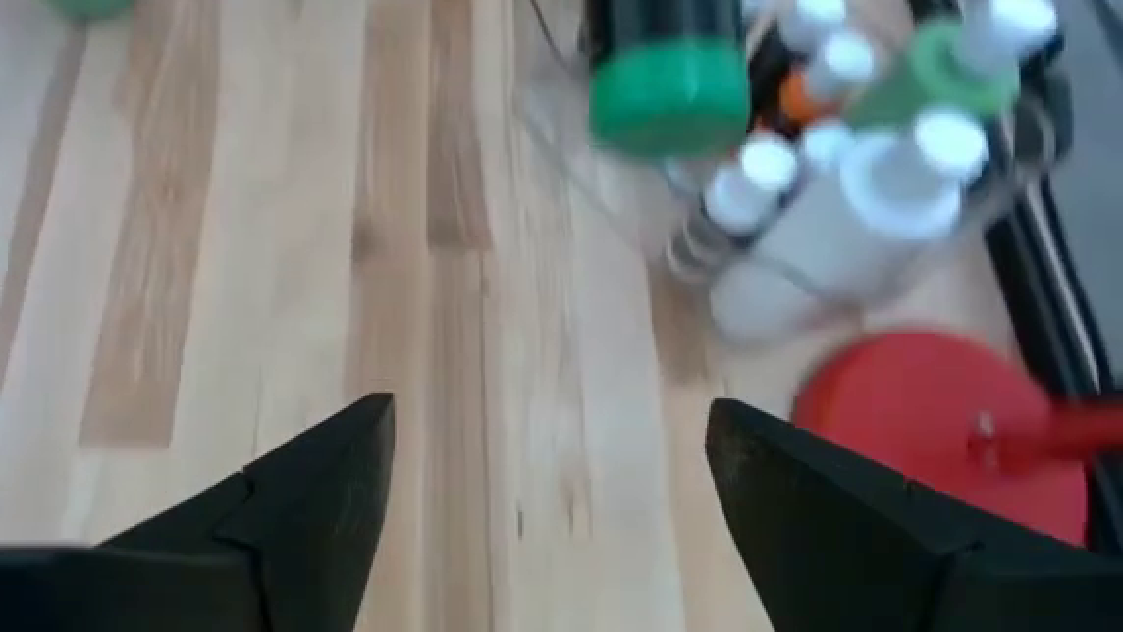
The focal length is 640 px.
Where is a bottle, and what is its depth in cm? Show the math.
Pixel: (876, 210)
Edges: (809, 183), (894, 276)
Apparent size = √((894 - 809)² + (276 - 183)²) = 126 px
Physical size ≈ 5.1 cm
Depth = focal length · physical size / apparent size = 640 · 5.1 / 126 = 25.9 cm
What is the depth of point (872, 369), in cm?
34.2
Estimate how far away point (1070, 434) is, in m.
0.252
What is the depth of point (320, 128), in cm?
40.1
